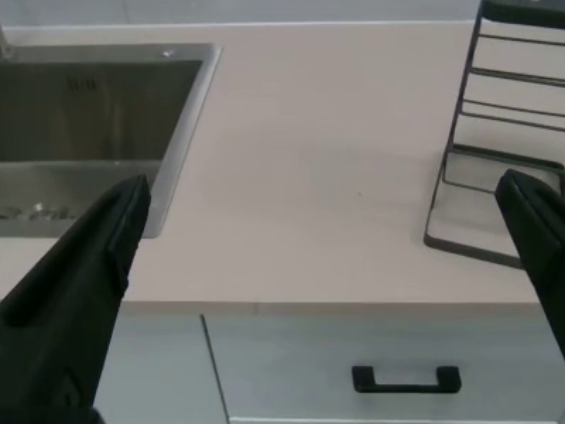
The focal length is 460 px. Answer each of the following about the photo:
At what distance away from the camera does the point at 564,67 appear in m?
0.613

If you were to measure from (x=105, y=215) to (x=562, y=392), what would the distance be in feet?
1.626

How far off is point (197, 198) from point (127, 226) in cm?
31.5

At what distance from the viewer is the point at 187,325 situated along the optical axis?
378mm

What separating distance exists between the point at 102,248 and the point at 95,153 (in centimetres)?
68.2

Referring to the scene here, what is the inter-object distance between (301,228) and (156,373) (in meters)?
0.197

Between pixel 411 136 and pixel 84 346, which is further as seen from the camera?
pixel 411 136

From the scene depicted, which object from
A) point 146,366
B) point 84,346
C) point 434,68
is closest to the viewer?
point 84,346

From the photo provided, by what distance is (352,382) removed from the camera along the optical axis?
433 millimetres

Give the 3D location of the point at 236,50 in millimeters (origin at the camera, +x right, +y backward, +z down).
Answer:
(-66, -674, -235)

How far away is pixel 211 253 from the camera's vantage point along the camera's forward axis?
14.51 inches

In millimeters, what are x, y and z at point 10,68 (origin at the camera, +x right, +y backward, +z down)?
(-387, -664, -204)

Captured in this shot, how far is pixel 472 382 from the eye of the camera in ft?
1.418

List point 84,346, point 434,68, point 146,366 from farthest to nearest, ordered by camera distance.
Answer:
point 434,68
point 146,366
point 84,346

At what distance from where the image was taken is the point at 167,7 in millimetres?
743

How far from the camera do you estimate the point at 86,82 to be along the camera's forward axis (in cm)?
67.0

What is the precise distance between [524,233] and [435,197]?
0.309 metres

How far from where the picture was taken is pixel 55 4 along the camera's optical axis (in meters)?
0.741

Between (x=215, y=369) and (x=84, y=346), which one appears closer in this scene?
(x=84, y=346)

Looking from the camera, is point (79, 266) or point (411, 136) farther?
point (411, 136)

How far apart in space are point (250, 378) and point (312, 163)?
215 mm

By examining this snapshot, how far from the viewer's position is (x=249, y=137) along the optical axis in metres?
0.495

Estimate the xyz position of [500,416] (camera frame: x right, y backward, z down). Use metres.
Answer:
(0.233, -0.480, 0.218)
